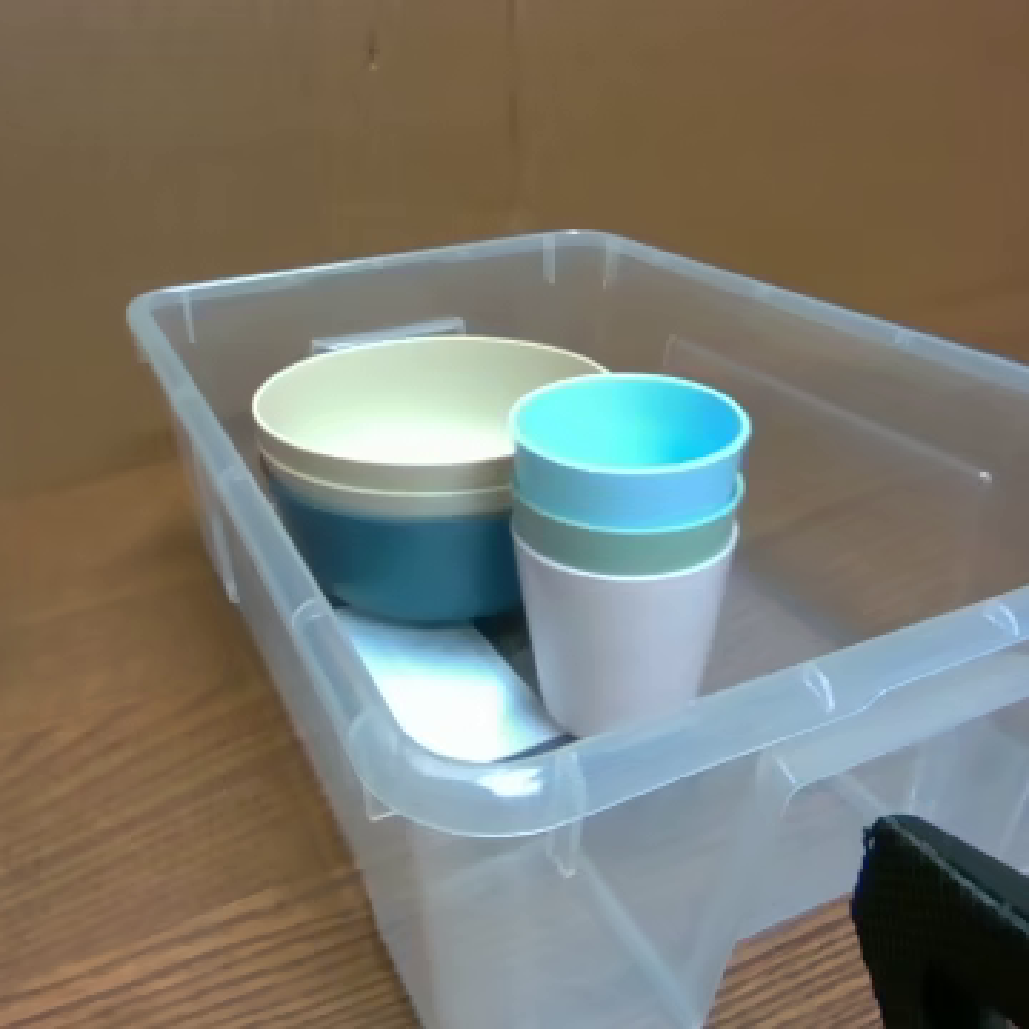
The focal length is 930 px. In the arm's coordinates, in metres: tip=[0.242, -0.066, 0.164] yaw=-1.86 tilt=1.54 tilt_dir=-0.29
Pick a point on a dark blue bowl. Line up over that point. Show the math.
Dark blue bowl: pixel (415, 570)
Where the gripper would land: below the picture
Error right in the picture ≈ -0.003 m
Error up in the picture ≈ 0.260 m
Picture right, in the arm's axes = (cos(yaw), sin(yaw)) = (cos(-1.86), sin(-1.86)) = (-0.285, -0.958)
Picture up, in the arm's axes = (-sin(yaw), cos(yaw)) = (0.958, -0.285)
Move = error right * picture right + error up * picture up = -0.003 * (-0.285, -0.958) + 0.260 * (0.958, -0.285) = (0.250, -0.071) m
Goal = tip + move = (0.242, -0.066) + (0.250, -0.071) = (0.492, -0.137) m
Length of the move = sqrt(0.250^2 + (-0.071)^2) = 0.260 m
Lined up before moving (within 0.02 m)? 0.260 >= 0.02, so no
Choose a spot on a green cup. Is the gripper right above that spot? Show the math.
Green cup: pixel (613, 553)
Where the gripper would land: below the picture
Error right in the picture ≈ 0.061 m
Error up in the picture ≈ 0.184 m
Picture right, in the arm's axes = (cos(yaw), sin(yaw)) = (cos(-1.86), sin(-1.86)) = (-0.285, -0.958)
Picture up, in the arm's axes = (-sin(yaw), cos(yaw)) = (0.958, -0.285)
Move = error right * picture right + error up * picture up = 0.061 * (-0.285, -0.958) + 0.184 * (0.958, -0.285) = (0.159, -0.111) m
Goal = tip + move = (0.242, -0.066) + (0.159, -0.111) = (0.401, -0.177) m
Length of the move = sqrt(0.159^2 + (-0.111)^2) = 0.194 m
Lined up (within 0.02 m)? 0.194 >= 0.02, so no
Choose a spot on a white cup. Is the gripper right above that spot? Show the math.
White cup: pixel (624, 627)
Where the gripper would land: below the picture
Error right in the picture ≈ 0.066 m
Error up in the picture ≈ 0.185 m
Picture right, in the arm's axes = (cos(yaw), sin(yaw)) = (cos(-1.86), sin(-1.86)) = (-0.285, -0.958)
Picture up, in the arm's axes = (-sin(yaw), cos(yaw)) = (0.958, -0.285)
Move = error right * picture right + error up * picture up = 0.066 * (-0.285, -0.958) + 0.185 * (0.958, -0.285) = (0.158, -0.116) m
Goal = tip + move = (0.242, -0.066) + (0.158, -0.116) = (0.400, -0.182) m
Length of the move = sqrt(0.158^2 + (-0.116)^2) = 0.196 m
Lined up (within 0.02 m)? 0.196 >= 0.02, so no
